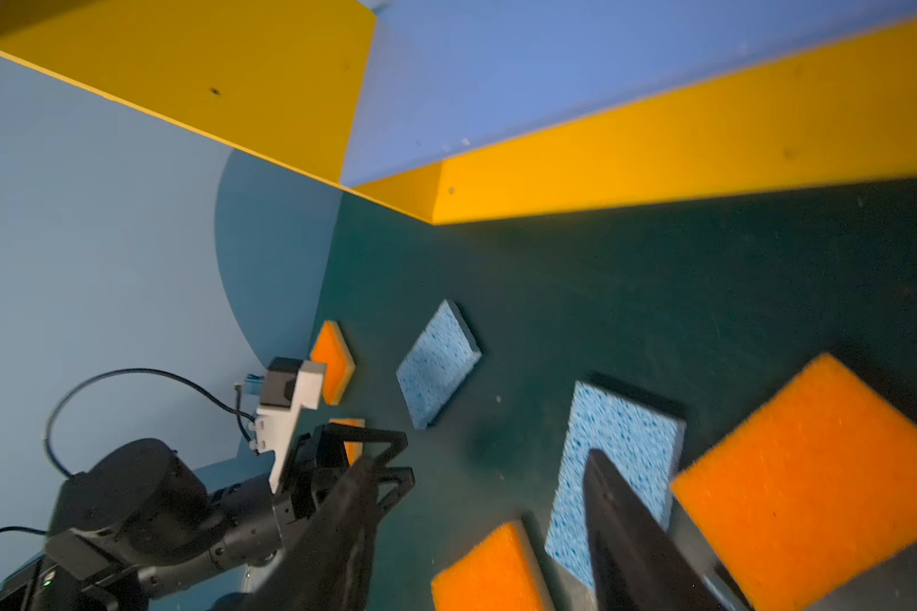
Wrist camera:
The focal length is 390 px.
Centering the tool tip on the orange sponge at (828, 484) calls for a sideways translation of one hundred eighty millimetres right.
Distance from the claw tips to the light blue sponge at (443, 355) is estimated at three hundred forty-six millimetres.
In the tool frame, the blue board at (543, 27) is offset from the fingertips by forty-eight millimetres right, ninety-five millimetres up and two hundred thirteen millimetres forward.
Depth-wise, along the approach, the orange sponge at (828, 484) lies in front of the fingers by sixty-one millimetres.
